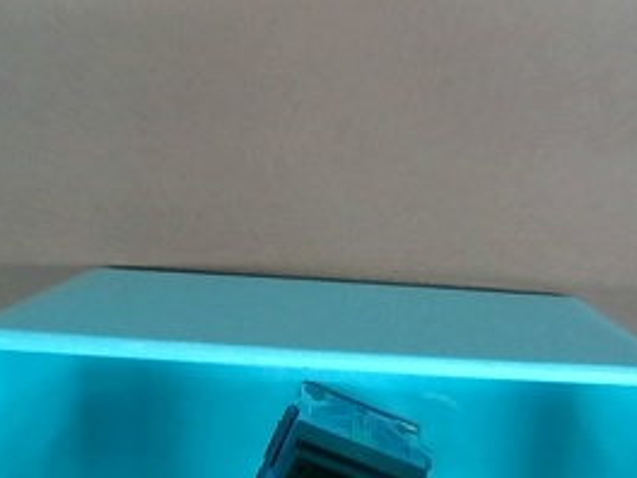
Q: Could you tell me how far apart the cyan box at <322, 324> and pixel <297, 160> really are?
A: Estimated: 0.055 metres.
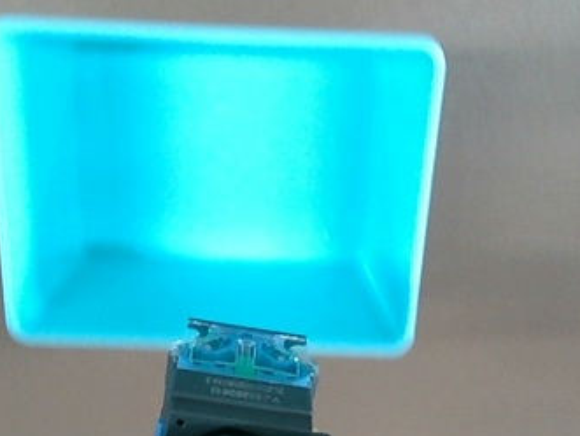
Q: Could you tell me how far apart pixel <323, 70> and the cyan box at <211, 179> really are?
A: Estimated: 0.065 metres.
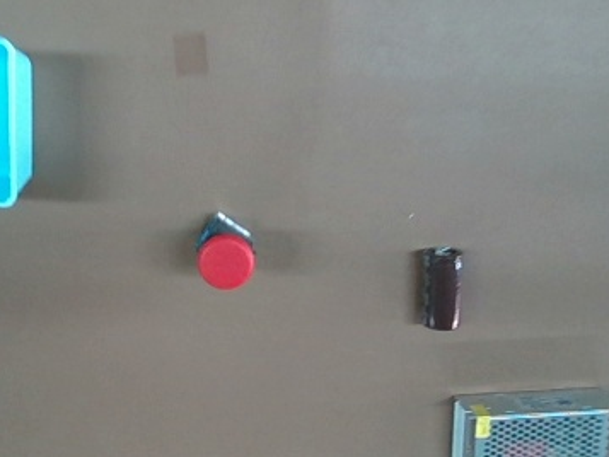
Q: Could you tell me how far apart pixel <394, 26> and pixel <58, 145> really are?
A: Estimated: 0.266 metres.
